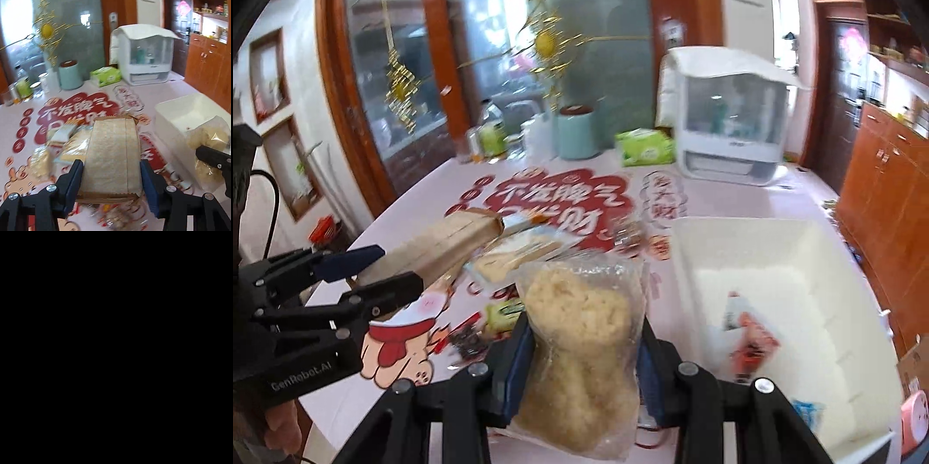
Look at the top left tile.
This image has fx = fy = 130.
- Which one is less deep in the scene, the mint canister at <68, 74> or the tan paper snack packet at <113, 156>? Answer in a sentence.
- Of the mint canister at <68, 74> and the tan paper snack packet at <113, 156>, the shallower in depth is the tan paper snack packet.
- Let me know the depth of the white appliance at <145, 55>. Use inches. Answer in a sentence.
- The estimated depth of the white appliance at <145, 55> from the camera is 21.3 in.
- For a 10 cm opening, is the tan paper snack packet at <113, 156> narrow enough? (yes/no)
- Yes.
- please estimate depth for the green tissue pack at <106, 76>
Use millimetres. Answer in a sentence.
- The z-distance from the camera to the green tissue pack at <106, 76> is 616 mm.
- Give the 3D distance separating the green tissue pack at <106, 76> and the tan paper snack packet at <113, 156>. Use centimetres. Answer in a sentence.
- The estimated distance from the tan paper snack packet at <113, 156> to the green tissue pack at <106, 76> is 56.5 cm.
